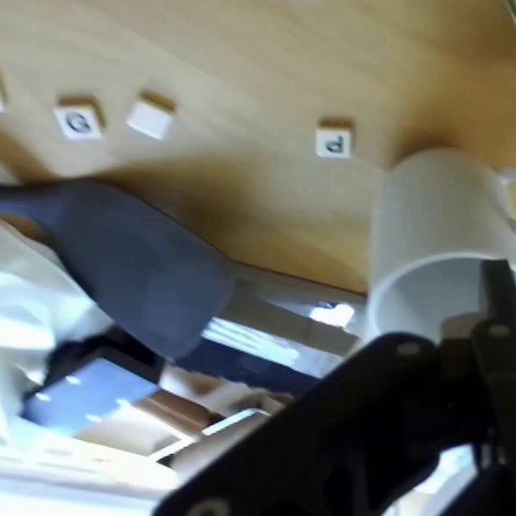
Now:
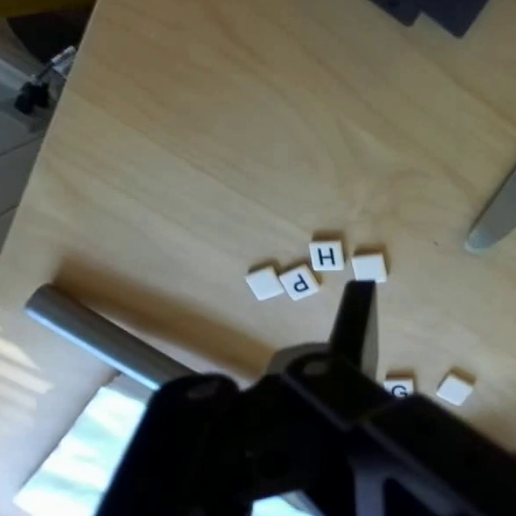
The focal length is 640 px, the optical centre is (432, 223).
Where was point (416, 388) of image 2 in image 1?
[100, 117]
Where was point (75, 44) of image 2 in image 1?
out of view
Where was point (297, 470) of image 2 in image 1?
on the gripper
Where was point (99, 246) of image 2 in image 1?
out of view
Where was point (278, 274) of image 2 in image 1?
out of view
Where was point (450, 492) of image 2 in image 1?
on the gripper
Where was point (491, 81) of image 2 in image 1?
out of view
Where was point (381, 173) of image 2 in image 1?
out of view
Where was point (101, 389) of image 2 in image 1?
out of view
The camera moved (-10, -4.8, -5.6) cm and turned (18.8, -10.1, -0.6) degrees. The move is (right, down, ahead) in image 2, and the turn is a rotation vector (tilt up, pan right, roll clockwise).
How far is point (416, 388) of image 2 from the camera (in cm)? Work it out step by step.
Match in image 1: (100, 117)
Lens distortion: small
With the camera's turn undone = (100, 117) rotated by (-18.8, 10.1, 0.6) degrees = (233, 327)
Shift in x = 233 - 416 = -183 px
Pixels from centre = 233 - 432 = -199 px
Depth = (focal length × move right - pixels from centre × move ahead) / shift = (640 × (-10) - (-199) × (-5.6)) / (-183) = (-6400 - 1114.4) / (-183) = -7514.4 / (-183) = 41.1 cm
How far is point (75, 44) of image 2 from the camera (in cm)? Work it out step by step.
Match in image 1: out of view, so can't triangulate
Depth by eye ≈ 102.0 cm
